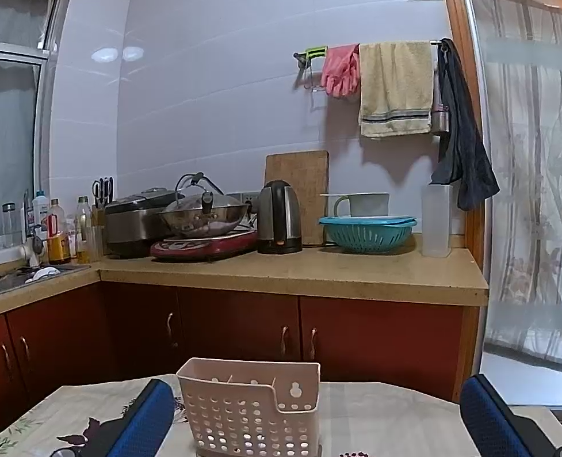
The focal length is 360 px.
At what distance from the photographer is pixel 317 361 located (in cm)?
76.2

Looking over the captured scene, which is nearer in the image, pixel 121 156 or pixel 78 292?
pixel 78 292

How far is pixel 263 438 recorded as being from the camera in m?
0.39

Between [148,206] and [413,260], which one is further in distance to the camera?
[148,206]

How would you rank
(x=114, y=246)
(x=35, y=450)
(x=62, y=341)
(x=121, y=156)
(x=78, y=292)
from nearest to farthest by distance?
(x=35, y=450)
(x=62, y=341)
(x=78, y=292)
(x=114, y=246)
(x=121, y=156)

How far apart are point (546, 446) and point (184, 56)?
182.9 centimetres

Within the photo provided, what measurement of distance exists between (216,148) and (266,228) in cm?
56.6

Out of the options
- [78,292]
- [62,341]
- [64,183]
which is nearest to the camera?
[62,341]

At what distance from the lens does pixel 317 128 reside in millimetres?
1298

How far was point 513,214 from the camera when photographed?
1.21 meters

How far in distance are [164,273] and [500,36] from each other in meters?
1.61

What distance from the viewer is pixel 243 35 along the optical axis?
1.40 metres

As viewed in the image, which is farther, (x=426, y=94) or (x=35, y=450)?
(x=426, y=94)

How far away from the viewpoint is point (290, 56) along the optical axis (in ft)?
4.33

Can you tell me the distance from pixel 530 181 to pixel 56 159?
6.863 ft

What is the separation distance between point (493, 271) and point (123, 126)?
193.5 centimetres

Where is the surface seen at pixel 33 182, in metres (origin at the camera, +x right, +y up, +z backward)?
(-1.234, 0.279, -1.433)

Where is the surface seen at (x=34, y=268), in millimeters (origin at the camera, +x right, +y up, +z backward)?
(-1015, -116, -1181)

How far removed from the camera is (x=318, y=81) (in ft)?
4.20

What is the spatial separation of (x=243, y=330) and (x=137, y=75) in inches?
61.19

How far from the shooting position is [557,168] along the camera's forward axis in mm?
1107

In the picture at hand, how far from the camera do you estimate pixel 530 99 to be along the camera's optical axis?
1.14m

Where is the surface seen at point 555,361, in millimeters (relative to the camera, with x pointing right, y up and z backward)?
(1193, -537, -1109)
